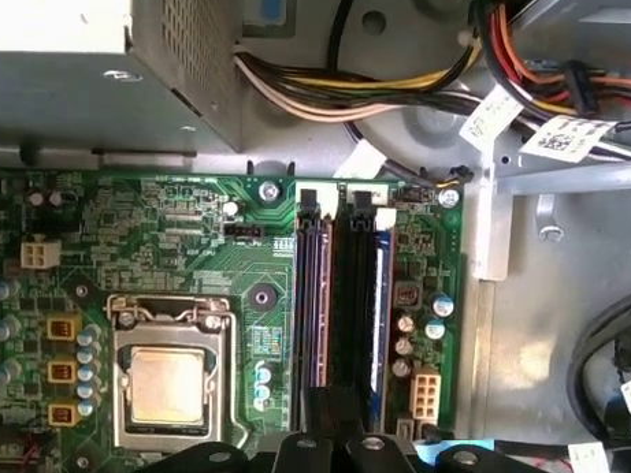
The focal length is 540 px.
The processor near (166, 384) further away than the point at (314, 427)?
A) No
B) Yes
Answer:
B)
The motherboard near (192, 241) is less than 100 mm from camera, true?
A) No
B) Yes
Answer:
A)
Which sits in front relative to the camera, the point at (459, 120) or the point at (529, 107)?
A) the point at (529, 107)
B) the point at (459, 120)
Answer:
A)
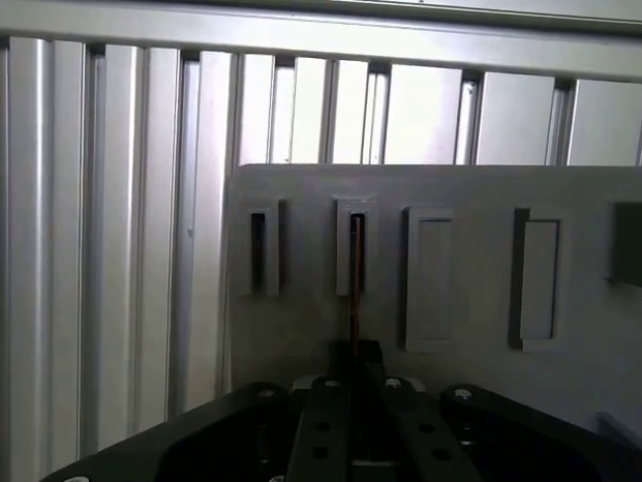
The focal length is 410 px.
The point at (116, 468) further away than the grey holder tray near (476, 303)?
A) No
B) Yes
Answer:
A)
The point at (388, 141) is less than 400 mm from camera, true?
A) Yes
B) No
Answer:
A)
